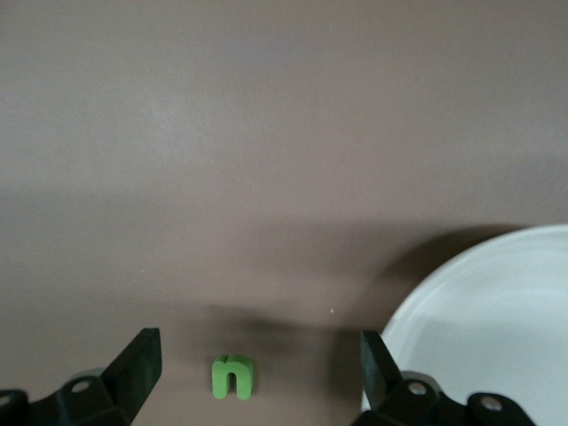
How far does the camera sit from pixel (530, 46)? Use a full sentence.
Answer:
Pixel (530, 46) sits 18.6 cm from the camera.
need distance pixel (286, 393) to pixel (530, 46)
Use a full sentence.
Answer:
The vector from pixel (286, 393) to pixel (530, 46) has a length of 24.3 cm.
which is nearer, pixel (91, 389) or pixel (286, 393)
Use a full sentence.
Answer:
Of the two, pixel (91, 389) and pixel (286, 393), the one nearest the camera is pixel (91, 389).
